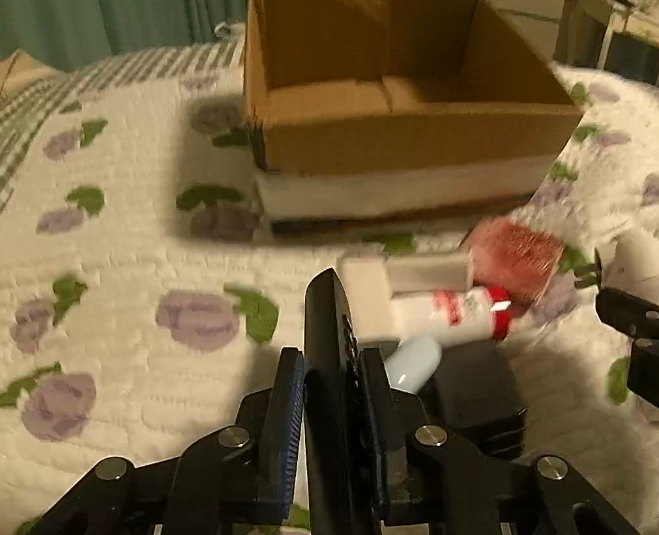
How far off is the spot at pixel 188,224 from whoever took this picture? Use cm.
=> 28.1 centimetres
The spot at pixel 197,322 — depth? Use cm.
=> 21.0 centimetres
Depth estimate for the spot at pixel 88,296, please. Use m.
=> 0.220 metres
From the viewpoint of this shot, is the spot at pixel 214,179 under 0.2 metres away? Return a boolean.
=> False
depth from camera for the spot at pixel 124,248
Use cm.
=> 25.0 centimetres
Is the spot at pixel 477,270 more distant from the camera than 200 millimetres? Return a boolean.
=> True
